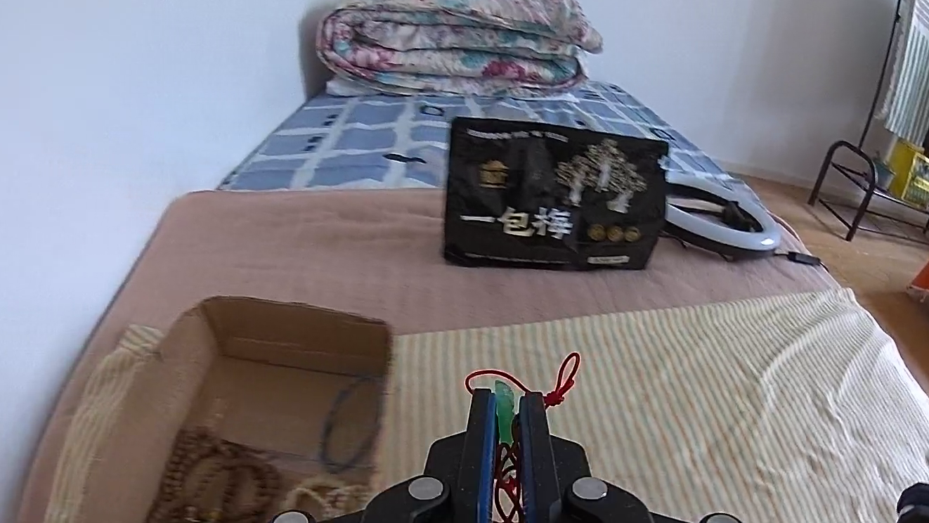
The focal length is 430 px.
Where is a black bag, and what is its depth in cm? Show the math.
Position in the image: (556, 199)
Endpoints: (551, 268), (560, 125)
Size in pixels = sqrt((560 - 551)**2 + (268 - 125)**2) = 143 px
Real size ~ 14.8 cm
Distance from the camera = focal length * real size / size in pixels = 430 * 14.8 / 143 = 44.5 cm
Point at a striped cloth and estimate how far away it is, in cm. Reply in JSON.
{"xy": [679, 413], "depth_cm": 32.5}
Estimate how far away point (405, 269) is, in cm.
43.6
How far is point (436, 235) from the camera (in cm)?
49.4
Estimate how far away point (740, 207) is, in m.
0.644
